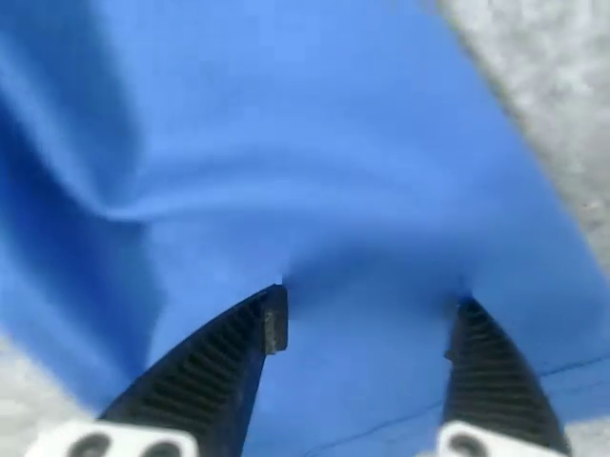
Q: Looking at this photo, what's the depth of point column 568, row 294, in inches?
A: approx. 5.0 in
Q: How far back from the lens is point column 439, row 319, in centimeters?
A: approx. 13.5 cm
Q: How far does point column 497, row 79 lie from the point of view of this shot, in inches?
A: approx. 4.0 in
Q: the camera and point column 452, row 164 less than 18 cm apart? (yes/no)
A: yes
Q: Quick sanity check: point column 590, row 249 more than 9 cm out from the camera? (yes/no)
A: yes
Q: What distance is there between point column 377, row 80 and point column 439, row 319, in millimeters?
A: approx. 75 mm
